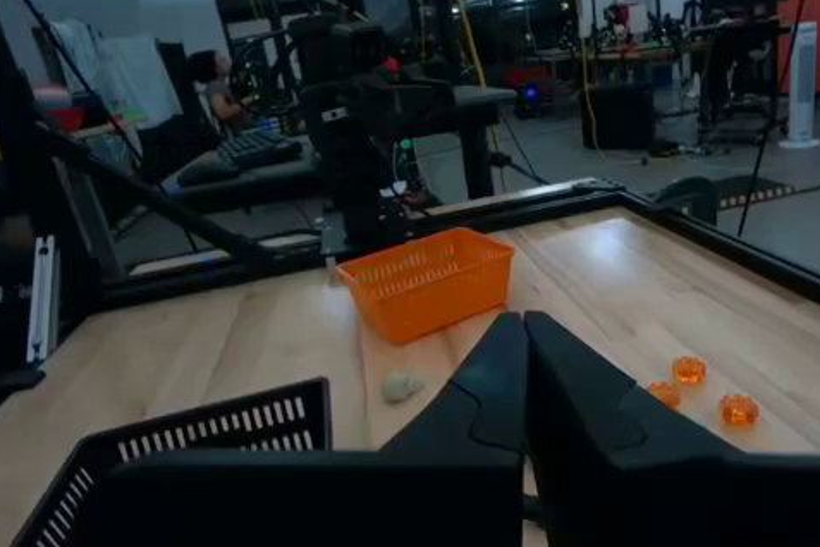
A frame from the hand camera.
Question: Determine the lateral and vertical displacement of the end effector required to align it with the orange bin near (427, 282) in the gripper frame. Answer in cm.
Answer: Left 4.6 centimeters and down 15.7 centimeters.

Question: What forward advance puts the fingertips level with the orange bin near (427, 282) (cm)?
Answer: 36.3 centimeters.

